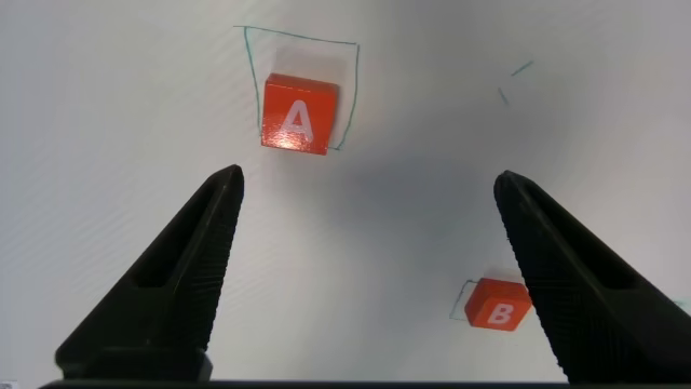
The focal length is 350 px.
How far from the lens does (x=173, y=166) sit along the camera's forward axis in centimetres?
17.7

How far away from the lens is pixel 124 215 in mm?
192

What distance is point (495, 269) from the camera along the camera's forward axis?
0.21 metres

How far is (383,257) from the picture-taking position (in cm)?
20.9

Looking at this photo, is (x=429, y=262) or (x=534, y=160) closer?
(x=534, y=160)

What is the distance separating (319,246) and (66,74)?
0.15m

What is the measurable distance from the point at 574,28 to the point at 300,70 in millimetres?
117

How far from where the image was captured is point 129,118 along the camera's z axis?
16.4 cm

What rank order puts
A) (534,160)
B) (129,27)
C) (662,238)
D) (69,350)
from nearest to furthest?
(69,350), (129,27), (534,160), (662,238)

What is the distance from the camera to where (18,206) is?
0.618 feet

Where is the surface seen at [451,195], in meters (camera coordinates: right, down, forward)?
(0.061, 0.001, 0.187)

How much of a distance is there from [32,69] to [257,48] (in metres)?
0.10

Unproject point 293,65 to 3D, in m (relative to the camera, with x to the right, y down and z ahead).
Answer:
(-0.020, -0.056, 0.152)

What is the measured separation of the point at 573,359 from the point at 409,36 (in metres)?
0.13

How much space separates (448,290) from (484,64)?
0.14 metres

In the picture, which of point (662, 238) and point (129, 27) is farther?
point (662, 238)

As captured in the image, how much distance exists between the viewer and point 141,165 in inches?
6.95

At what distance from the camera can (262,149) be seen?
0.566 feet

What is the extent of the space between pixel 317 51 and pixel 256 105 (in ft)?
0.12

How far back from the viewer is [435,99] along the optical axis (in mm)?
160

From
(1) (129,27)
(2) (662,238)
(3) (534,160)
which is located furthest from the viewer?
(2) (662,238)

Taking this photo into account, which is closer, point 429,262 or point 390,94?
point 390,94

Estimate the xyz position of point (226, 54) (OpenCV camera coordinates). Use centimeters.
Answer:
(-4.9, -6.0, 15.0)
